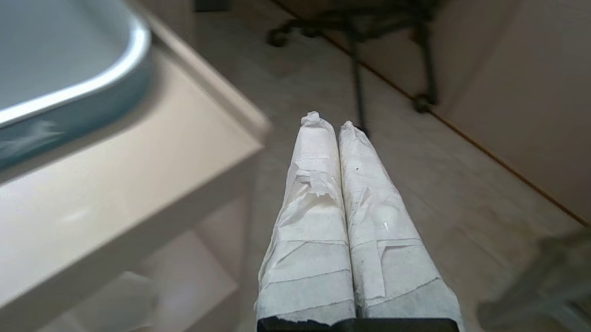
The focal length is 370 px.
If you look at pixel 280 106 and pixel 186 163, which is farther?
pixel 280 106

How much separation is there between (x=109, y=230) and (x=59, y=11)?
13.80 inches

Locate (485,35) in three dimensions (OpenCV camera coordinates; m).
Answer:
(0.811, -0.559, 1.582)

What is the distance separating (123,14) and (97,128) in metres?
0.156

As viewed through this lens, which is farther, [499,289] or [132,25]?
[499,289]

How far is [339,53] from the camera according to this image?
7.077ft

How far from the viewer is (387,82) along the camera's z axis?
6.696 ft

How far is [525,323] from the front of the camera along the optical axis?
1.404 m

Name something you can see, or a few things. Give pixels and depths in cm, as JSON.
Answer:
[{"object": "blue-rimmed tray", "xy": [46, 120], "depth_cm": 37.3}]

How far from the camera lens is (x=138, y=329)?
757 millimetres

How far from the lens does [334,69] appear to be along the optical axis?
2059mm

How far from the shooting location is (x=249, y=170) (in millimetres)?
464

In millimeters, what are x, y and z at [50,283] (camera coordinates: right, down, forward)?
(-213, 102, 332)

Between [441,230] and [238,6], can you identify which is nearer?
[441,230]

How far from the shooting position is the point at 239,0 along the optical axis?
7.405 ft

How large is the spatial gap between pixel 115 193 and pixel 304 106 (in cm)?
150.3

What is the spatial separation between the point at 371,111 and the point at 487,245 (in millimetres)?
805

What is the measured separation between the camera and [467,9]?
157.9 centimetres
